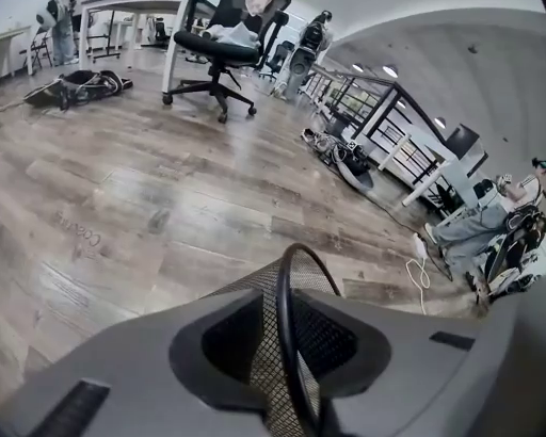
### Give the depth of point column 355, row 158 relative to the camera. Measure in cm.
~114.4 cm

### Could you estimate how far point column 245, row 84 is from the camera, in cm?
~203.3 cm

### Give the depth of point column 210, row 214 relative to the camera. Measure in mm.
~497 mm

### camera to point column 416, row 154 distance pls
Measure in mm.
~1928 mm

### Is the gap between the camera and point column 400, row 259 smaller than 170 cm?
Yes

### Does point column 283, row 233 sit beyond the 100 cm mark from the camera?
No

